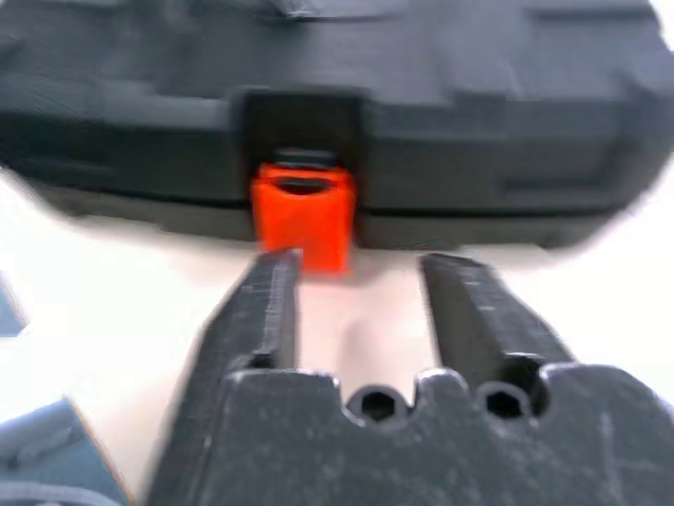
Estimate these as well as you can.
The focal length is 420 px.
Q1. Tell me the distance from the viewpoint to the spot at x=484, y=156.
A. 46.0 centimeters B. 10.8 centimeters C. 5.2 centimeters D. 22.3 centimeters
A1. B.

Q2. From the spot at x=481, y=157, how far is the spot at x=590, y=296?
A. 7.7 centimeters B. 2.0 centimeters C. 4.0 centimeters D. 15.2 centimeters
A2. A.

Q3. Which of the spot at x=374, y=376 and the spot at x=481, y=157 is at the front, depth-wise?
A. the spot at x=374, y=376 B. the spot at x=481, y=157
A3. B.

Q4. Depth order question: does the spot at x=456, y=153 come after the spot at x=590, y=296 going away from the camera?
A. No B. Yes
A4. A.

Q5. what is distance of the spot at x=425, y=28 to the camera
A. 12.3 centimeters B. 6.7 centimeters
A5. A.

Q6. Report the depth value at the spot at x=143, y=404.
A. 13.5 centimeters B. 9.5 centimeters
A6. A.

